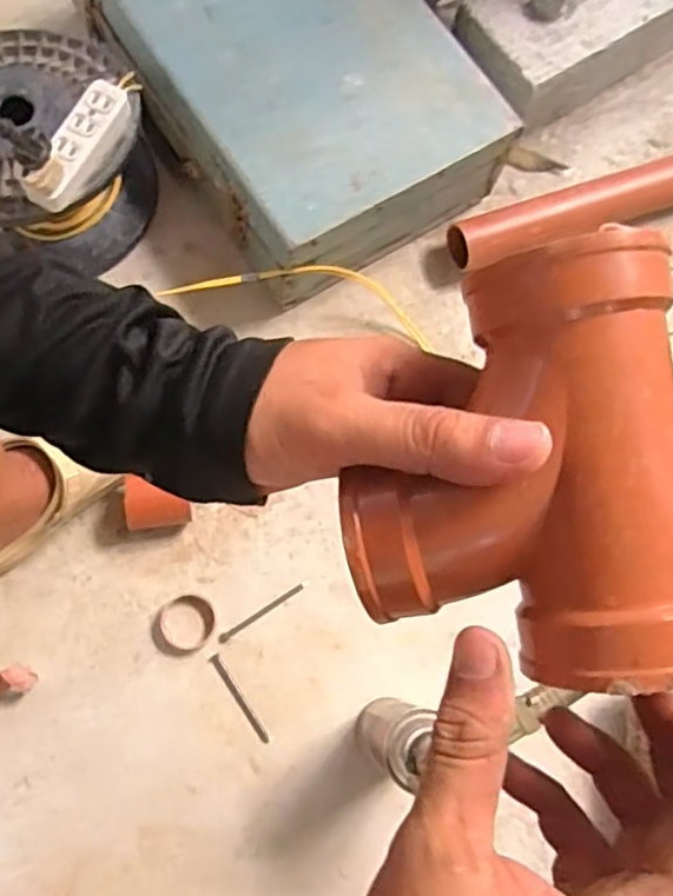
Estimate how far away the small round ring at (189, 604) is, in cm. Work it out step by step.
Opposite edges: (187, 593), (187, 656)
Physical size ≈ 6.4 cm
Size in pixels = 656 - 593 = 63 px
Focal length ≈ 730 px
Depth = focal length · physical size / size in pixels = 730 · 6.4 / 63 = 74.2 cm
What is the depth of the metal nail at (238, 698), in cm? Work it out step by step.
Opposite edges: (211, 654), (267, 744)
Physical size ≈ 10.9 cm
Size in pixels = √((267 - 211)² + (744 - 654)²) = 106 px
Depth = focal length · physical size / size in pixels = 730 · 10.9 / 106 = 75.1 cm
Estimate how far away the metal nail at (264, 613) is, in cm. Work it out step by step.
Opposite edges: (218, 642), (303, 584)
Physical size ≈ 10.8 cm
Size in pixels = √((303 - 218)² + (642 - 584)²) = 103 px
Depth = focal length · physical size / size in pixels = 730 · 10.8 / 103 = 76.5 cm
